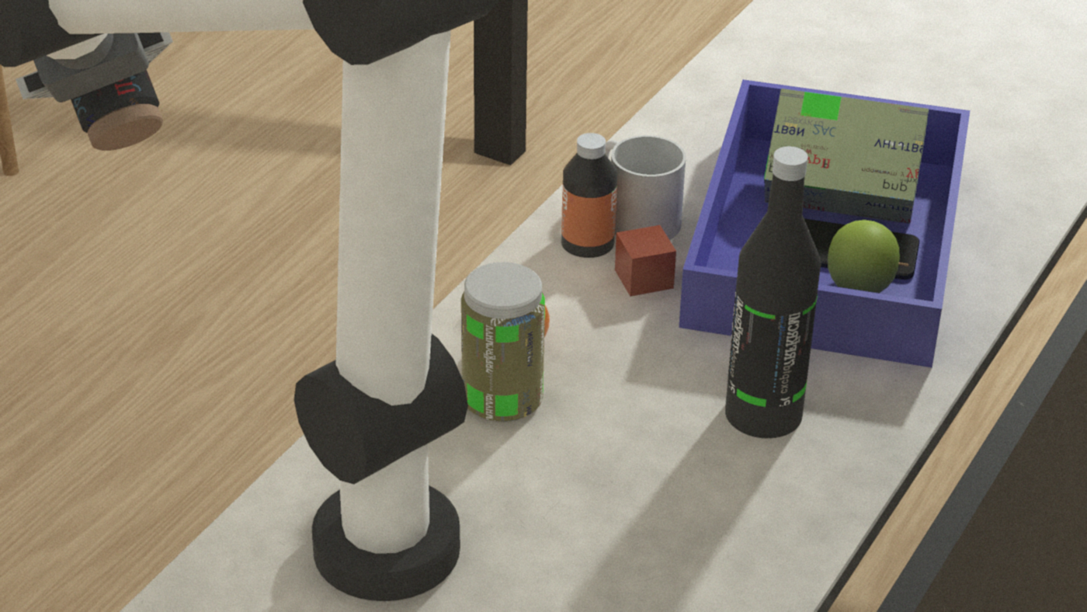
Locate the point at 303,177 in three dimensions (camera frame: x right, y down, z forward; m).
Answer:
(-0.437, -0.235, 3.799)

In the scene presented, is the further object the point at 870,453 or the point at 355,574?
the point at 870,453

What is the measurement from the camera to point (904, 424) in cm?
203.0

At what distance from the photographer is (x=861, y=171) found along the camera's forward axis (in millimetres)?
2258

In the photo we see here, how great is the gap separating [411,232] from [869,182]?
2.610 feet

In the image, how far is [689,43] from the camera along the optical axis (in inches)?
165.57

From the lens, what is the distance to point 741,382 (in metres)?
1.983

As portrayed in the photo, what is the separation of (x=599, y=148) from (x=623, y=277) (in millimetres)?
139

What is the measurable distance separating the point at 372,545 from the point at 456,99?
2282 mm

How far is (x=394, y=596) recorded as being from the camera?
1821 millimetres

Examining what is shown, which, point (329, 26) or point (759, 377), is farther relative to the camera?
point (759, 377)

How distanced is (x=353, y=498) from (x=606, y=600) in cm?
24.1

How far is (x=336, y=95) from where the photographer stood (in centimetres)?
402.4

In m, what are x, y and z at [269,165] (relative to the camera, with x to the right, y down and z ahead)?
(-0.505, -0.258, 3.828)

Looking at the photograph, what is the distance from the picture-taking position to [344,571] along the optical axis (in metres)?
1.814

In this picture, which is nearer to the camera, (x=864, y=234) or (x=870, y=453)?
(x=870, y=453)

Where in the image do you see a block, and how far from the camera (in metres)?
[645,260], 2.164 metres

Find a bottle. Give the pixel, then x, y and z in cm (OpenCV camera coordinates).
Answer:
(774, 311), at (21.3, 0.5, 191.6)

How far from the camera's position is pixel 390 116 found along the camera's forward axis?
152.3 centimetres
